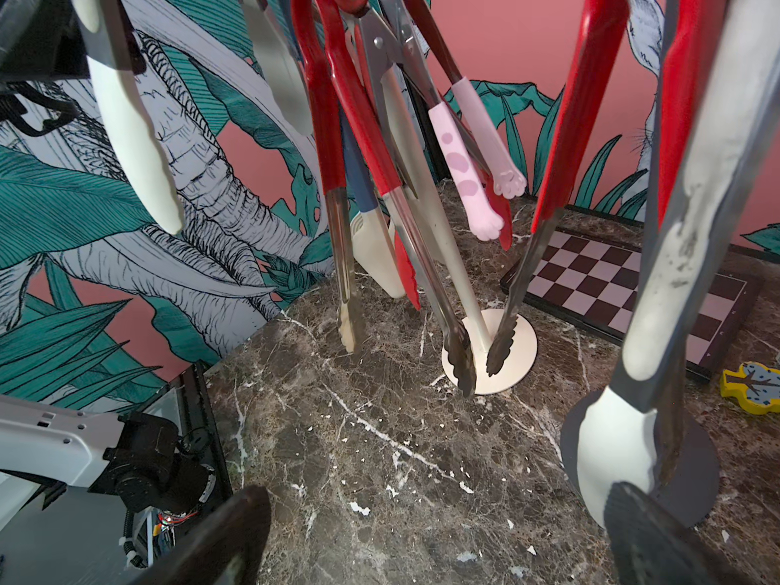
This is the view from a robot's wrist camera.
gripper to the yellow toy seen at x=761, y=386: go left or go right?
right
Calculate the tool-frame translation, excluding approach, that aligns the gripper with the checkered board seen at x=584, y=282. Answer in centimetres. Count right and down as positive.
(+21, +9)
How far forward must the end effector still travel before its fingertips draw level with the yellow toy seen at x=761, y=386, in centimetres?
21
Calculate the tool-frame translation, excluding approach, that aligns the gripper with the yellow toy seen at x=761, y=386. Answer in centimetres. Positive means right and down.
(+33, +13)
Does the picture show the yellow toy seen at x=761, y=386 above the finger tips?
yes
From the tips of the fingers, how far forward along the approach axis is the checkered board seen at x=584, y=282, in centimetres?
38
